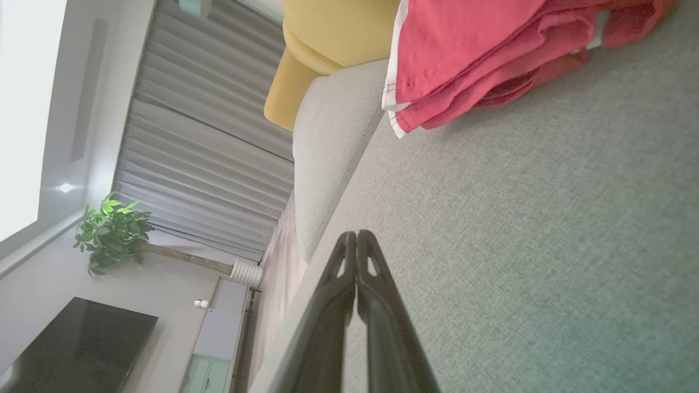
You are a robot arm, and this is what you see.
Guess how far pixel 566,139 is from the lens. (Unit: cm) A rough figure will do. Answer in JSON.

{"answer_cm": 15}

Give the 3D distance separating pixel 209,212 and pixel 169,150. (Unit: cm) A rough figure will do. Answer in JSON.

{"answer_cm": 91}

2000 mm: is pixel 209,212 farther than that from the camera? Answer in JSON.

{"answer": true}

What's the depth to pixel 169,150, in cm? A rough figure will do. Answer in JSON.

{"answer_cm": 358}

